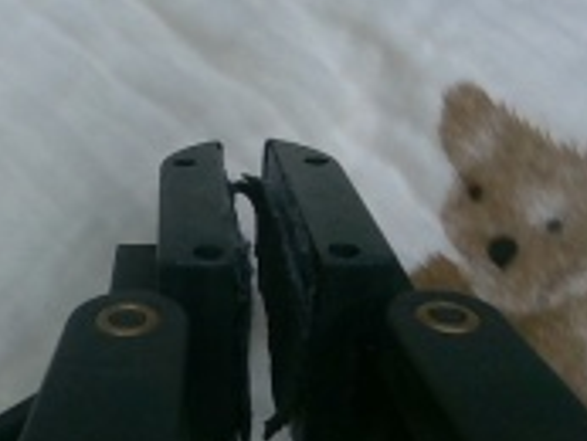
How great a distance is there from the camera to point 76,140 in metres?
0.121

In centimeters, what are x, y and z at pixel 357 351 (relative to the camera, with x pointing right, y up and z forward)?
(0.7, -1.4, 8.3)

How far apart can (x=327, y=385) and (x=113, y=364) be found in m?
0.027

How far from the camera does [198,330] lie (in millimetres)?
82

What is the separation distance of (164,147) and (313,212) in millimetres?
42

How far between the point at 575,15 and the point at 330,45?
4.7 centimetres

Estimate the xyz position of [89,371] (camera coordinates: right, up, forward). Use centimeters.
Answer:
(-1.9, -1.4, 6.6)

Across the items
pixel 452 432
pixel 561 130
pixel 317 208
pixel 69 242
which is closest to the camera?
pixel 452 432

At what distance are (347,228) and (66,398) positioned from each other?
0.128 feet

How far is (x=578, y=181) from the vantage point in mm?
134

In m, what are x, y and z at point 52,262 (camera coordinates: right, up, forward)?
(-0.039, -0.007, 0.115)

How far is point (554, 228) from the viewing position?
0.429 ft

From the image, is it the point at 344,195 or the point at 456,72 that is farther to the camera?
the point at 456,72

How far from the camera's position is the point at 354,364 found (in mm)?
84

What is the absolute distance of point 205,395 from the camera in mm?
83

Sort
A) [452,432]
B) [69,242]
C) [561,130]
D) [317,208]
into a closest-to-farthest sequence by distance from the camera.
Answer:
[452,432], [317,208], [69,242], [561,130]

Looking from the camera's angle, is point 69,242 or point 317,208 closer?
point 317,208

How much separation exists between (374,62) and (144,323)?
0.078 meters

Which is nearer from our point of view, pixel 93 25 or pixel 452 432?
pixel 452 432

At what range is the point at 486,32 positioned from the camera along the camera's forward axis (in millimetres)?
140

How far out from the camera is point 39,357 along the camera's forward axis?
110mm

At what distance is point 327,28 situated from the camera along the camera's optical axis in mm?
135
